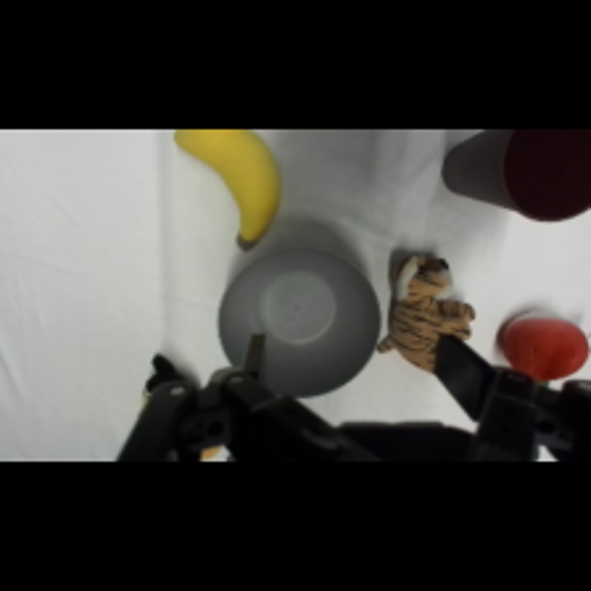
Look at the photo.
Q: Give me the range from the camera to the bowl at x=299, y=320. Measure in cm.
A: 40.2
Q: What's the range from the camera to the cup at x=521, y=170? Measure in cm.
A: 31.8
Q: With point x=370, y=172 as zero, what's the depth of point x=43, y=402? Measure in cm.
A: 8.3
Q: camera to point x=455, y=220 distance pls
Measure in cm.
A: 37.4
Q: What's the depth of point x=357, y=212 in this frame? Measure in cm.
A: 36.9
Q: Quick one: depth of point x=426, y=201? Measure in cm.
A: 36.7
